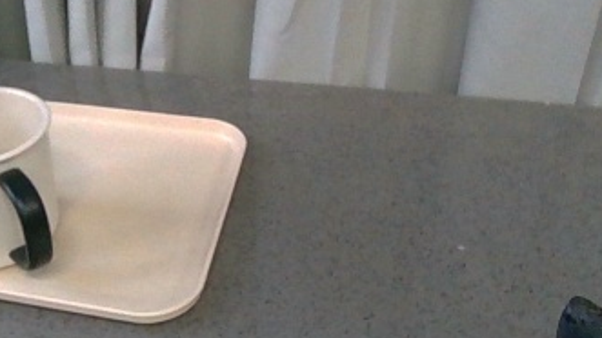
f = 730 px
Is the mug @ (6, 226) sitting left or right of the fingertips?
left
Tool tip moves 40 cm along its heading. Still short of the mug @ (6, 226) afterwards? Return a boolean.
false
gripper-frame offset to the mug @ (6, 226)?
left 12.8 cm, down 19.2 cm and forward 28.8 cm
